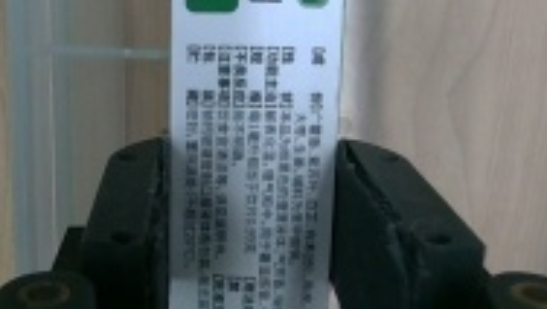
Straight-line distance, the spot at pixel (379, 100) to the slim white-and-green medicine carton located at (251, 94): 0.111 m.
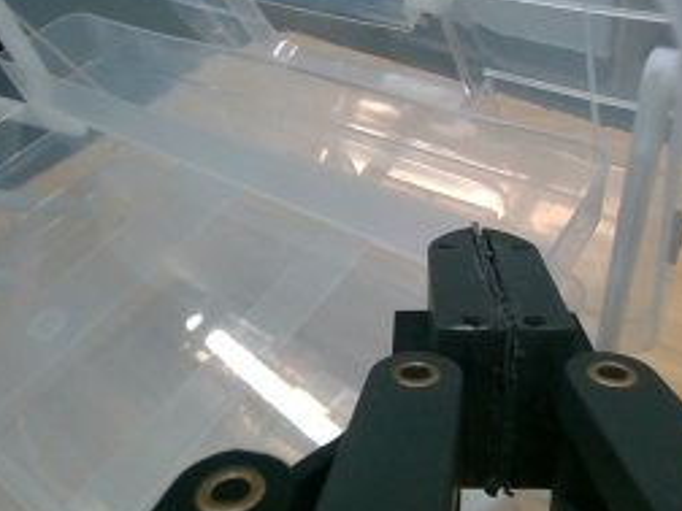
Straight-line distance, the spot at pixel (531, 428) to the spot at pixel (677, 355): 0.279 m.
